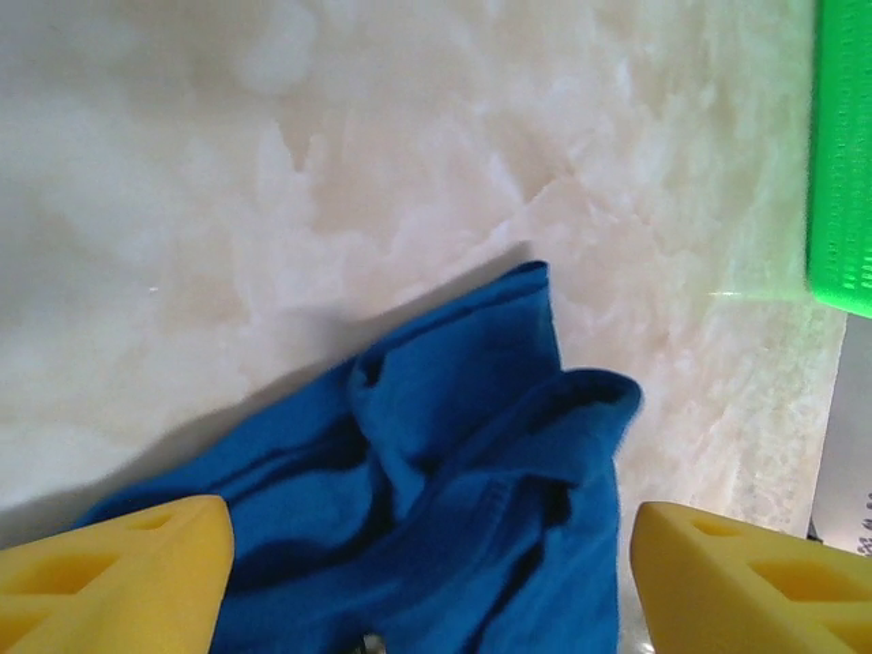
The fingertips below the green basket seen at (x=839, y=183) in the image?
yes
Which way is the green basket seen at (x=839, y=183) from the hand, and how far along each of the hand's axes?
288 millimeters right / 2 millimeters up / 315 millimeters forward
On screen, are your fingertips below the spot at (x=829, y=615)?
no
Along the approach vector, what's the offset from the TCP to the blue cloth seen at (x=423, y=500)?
64 millimeters
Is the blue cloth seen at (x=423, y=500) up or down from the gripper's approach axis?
down
